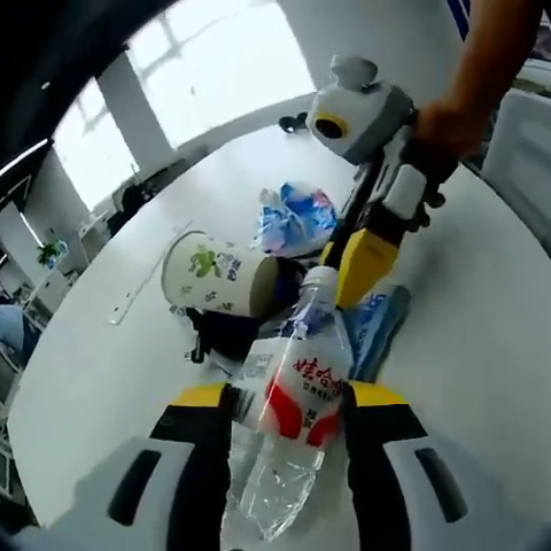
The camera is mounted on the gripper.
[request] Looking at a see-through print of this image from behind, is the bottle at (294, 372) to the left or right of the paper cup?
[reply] left
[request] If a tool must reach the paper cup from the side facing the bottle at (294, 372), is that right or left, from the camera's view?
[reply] right
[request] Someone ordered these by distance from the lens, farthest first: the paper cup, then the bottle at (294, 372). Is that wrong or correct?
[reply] correct
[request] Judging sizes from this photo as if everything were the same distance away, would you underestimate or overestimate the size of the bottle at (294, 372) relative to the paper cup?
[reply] overestimate
